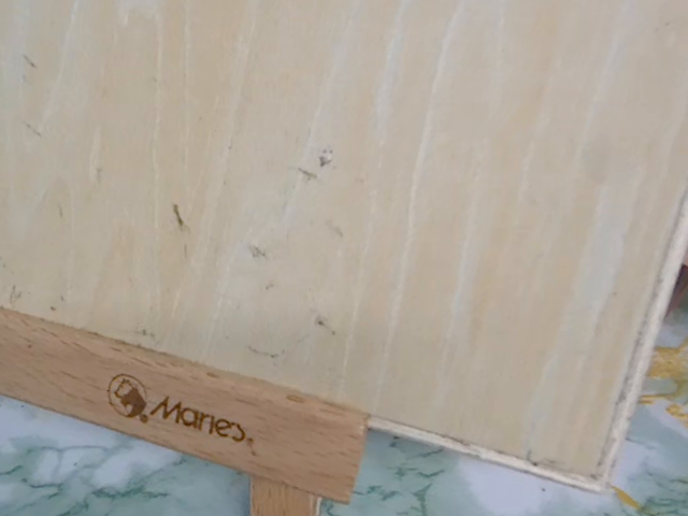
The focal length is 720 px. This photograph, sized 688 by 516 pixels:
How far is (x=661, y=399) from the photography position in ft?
0.871

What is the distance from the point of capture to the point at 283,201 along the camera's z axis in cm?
16.6

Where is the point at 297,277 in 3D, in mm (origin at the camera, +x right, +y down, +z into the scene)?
(-12, 5, 167)

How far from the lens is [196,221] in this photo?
16.8 centimetres

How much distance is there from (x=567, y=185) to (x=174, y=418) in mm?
98

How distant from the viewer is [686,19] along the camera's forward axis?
157 mm

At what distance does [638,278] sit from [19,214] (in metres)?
0.140

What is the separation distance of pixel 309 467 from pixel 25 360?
0.076 m

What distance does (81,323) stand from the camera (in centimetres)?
17.3

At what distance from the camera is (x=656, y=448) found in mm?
249

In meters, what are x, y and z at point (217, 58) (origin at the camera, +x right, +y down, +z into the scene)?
(-0.029, -0.041, 0.164)

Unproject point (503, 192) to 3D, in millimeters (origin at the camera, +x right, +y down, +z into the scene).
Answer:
(31, -12, 162)

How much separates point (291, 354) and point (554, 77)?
0.250 ft

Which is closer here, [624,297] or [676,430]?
[624,297]

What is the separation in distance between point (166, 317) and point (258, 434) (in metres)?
0.035

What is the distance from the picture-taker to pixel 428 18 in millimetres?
160

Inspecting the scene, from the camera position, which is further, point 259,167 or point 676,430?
point 676,430

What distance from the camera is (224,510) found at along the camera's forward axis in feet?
0.673

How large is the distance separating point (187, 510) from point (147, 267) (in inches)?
2.97

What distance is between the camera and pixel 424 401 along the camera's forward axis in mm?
166
